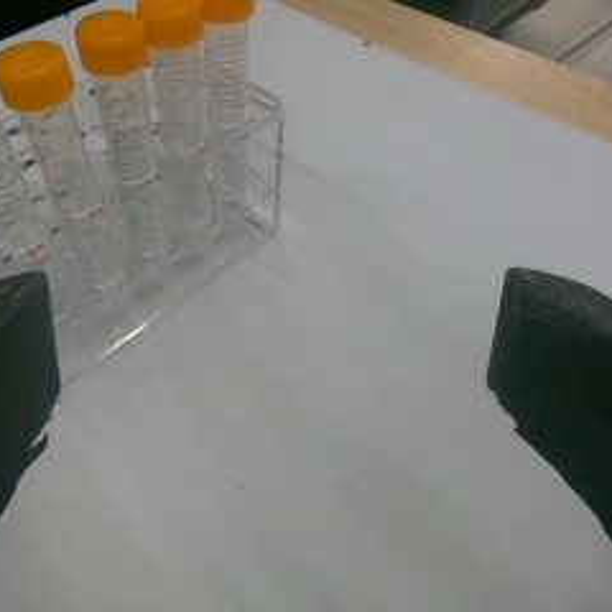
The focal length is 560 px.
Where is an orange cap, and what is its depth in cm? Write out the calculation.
Location: (113, 44)
Edges: (77, 43), (146, 43)
Span in the image = 146 − 77 = 69 px
Real span ≈ 2.0 cm
Depth = focal length × real span / span in the image = 560 × 2.0 / 69 = 16.2 cm
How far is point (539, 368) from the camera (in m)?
0.09
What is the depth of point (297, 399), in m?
0.22
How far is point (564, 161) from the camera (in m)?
0.30
